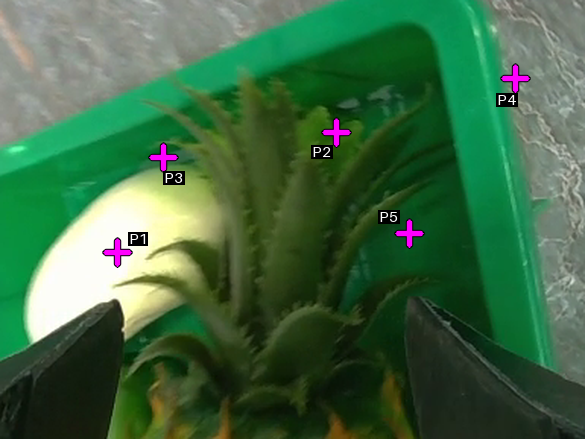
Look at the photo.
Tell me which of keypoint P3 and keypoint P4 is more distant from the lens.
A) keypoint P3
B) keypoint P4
A)
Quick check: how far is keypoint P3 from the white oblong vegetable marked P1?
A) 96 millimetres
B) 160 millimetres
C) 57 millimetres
C)
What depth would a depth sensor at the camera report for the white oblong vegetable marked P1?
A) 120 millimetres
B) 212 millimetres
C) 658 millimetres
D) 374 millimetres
B)
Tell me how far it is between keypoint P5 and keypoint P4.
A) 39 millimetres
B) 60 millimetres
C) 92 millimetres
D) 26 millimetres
B)
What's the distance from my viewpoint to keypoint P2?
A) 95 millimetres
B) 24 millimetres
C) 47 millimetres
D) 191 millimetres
D)
